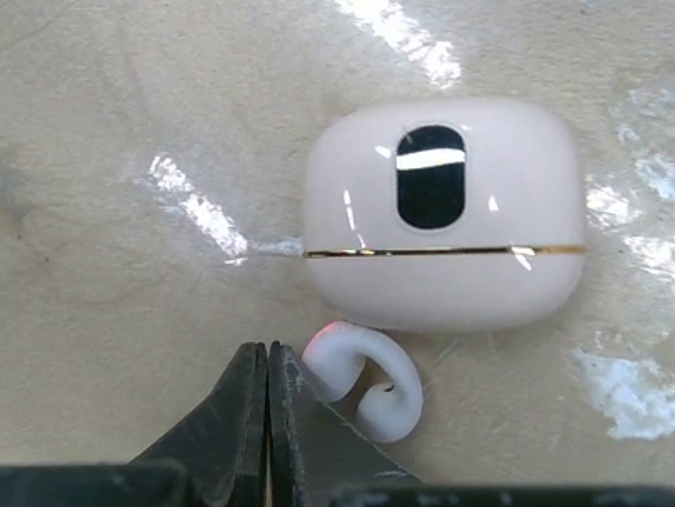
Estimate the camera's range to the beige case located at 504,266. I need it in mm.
115 mm
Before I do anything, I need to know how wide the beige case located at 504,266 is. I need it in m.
0.051 m
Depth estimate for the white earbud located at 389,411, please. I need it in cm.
13.6 cm
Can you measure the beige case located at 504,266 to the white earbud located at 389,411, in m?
0.040 m
